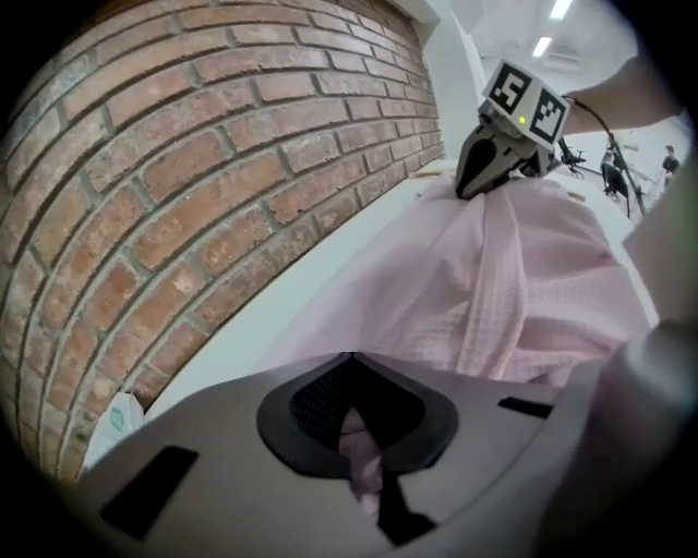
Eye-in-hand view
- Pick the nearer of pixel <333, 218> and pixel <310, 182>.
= pixel <310, 182>
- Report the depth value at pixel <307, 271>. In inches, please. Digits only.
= 9.0
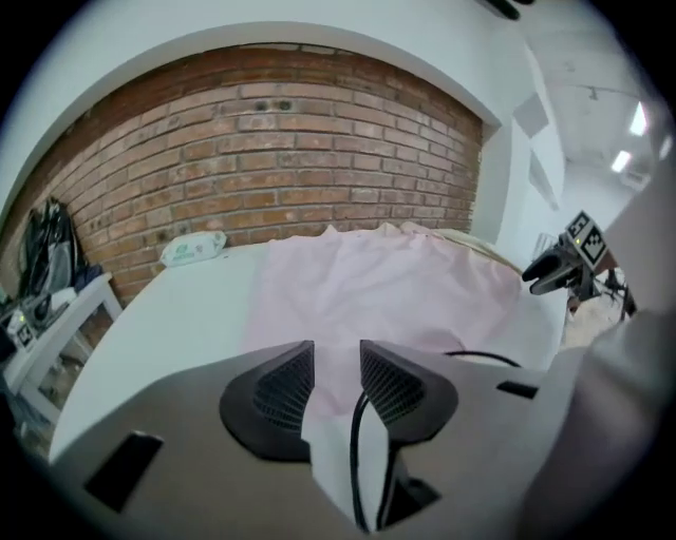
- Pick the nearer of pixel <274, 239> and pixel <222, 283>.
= pixel <222, 283>
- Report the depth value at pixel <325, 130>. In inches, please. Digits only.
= 16.3
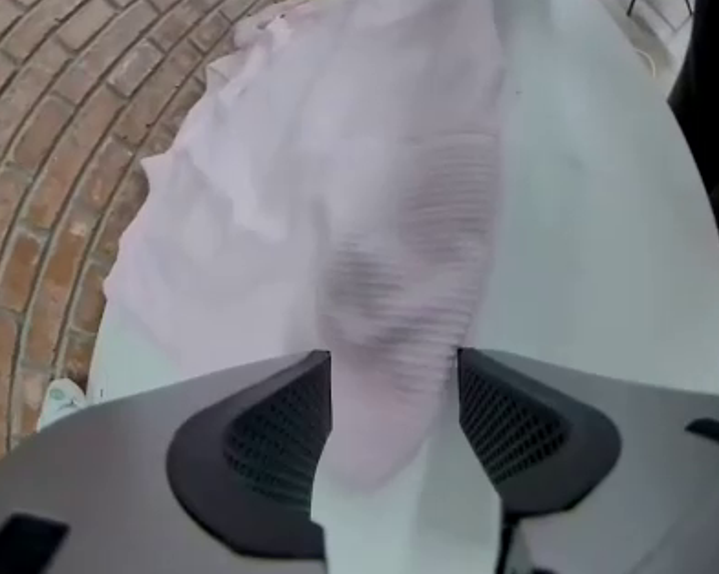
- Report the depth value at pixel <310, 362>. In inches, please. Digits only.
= 3.8
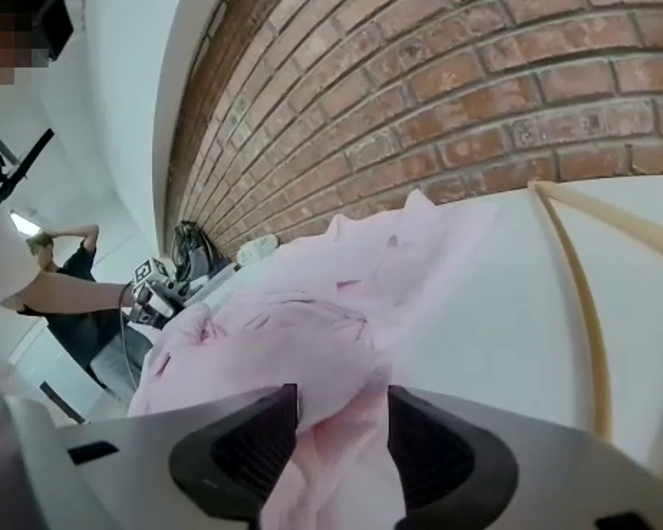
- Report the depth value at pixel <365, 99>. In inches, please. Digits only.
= 13.6
